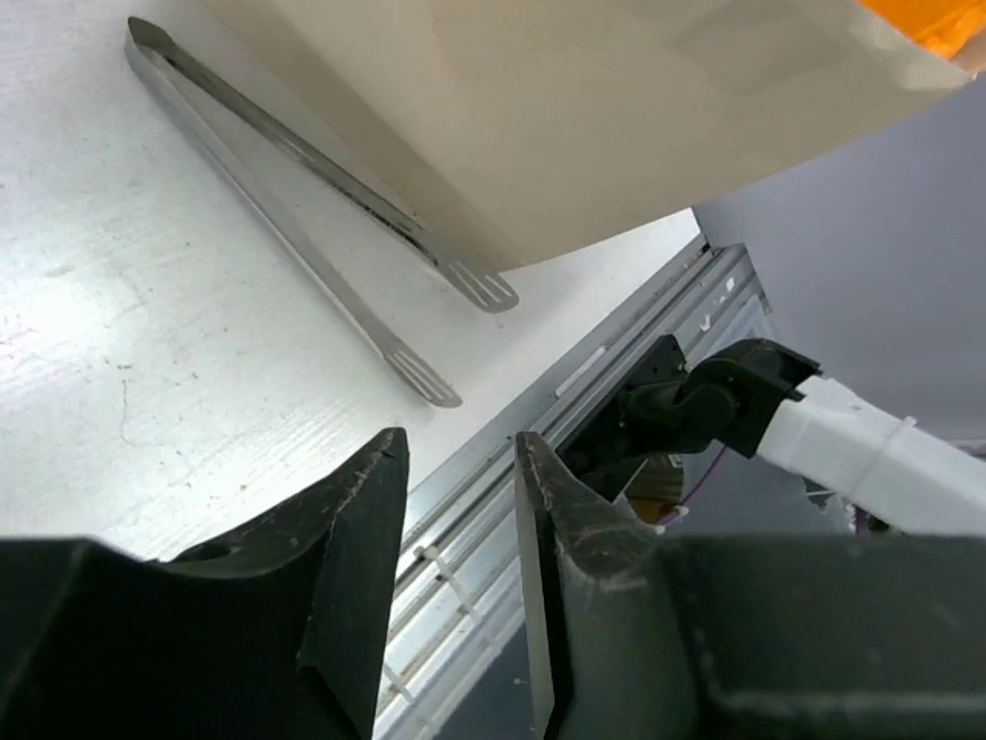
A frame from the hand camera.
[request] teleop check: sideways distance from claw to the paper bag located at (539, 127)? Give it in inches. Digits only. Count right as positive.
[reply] 1.2
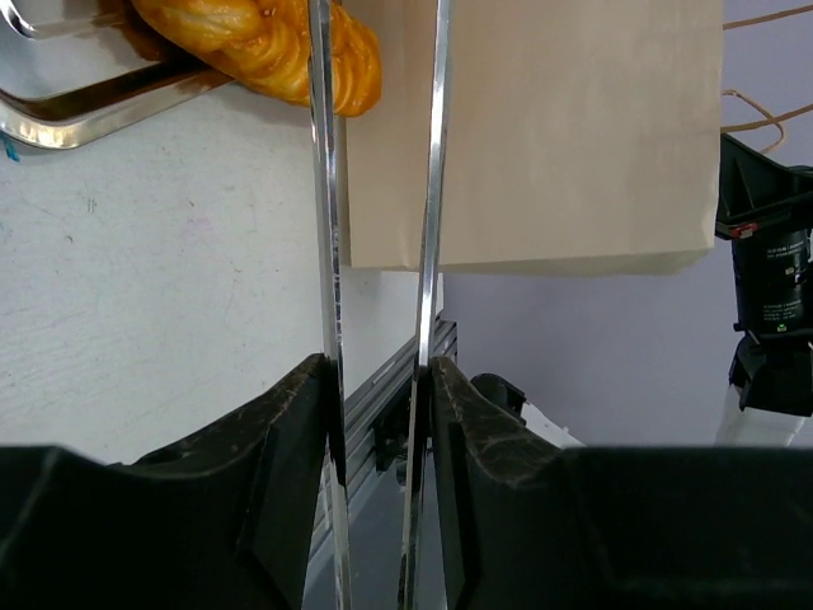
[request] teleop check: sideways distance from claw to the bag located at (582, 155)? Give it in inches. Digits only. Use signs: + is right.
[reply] 6.0
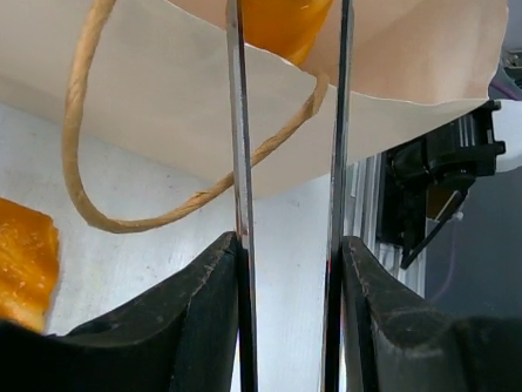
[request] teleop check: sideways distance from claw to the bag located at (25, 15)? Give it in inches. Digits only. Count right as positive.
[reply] -5.7
